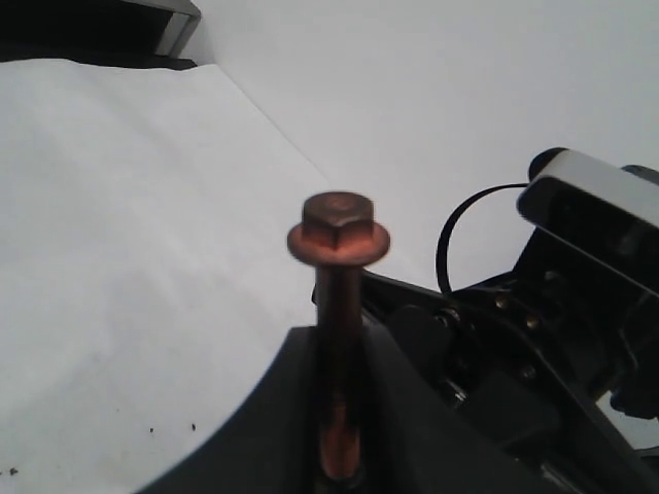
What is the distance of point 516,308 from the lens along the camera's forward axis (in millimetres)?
181

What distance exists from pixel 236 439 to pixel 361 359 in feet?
0.114

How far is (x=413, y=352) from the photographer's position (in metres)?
0.171

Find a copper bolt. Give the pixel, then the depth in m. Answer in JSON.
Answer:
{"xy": [338, 242], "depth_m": 0.093}

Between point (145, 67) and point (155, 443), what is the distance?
519mm

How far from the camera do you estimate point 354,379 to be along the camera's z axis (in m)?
0.108

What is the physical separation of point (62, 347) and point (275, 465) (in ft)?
1.002

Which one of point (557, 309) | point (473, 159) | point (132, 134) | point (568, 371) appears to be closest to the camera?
point (568, 371)

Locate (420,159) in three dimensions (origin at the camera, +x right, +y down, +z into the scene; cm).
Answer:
(12.7, -9.4, 71.7)

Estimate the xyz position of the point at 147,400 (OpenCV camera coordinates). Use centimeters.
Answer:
(-11.9, 11.4, 33.3)

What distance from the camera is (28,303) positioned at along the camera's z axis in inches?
12.89

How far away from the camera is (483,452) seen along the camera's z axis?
0.068 metres

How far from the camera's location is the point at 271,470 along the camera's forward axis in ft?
0.210

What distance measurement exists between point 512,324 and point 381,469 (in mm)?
111

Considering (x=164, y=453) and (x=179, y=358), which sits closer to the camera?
(x=164, y=453)

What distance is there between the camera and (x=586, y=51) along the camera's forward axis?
0.608 metres

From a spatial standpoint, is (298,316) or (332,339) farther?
(298,316)

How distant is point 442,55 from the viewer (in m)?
0.669
